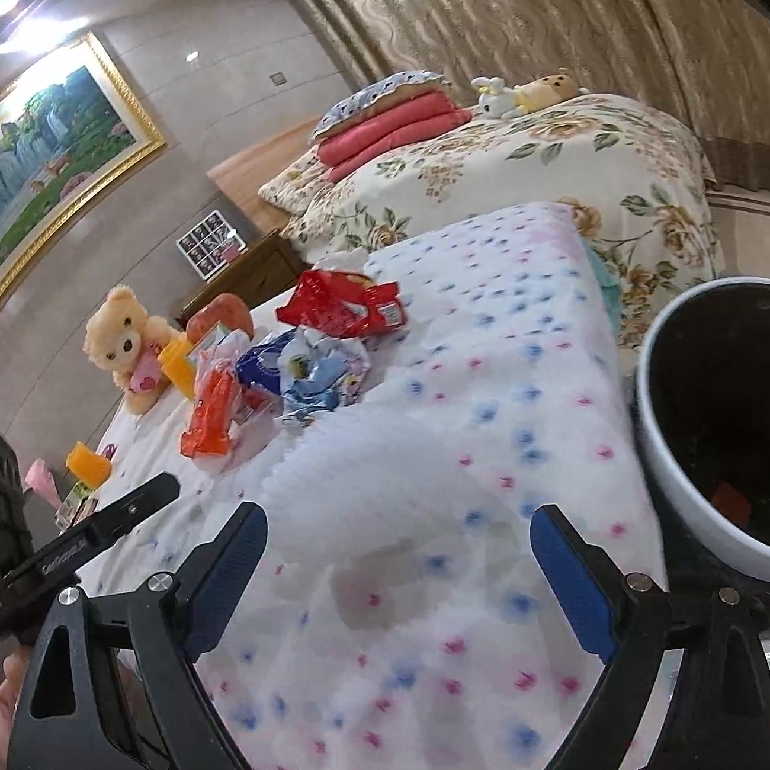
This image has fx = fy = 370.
How much distance separates the camera from the red snack wrapper @ (343, 305)?
239 millimeters
How long is the red snack wrapper @ (343, 305) at its longest point?
84 millimeters
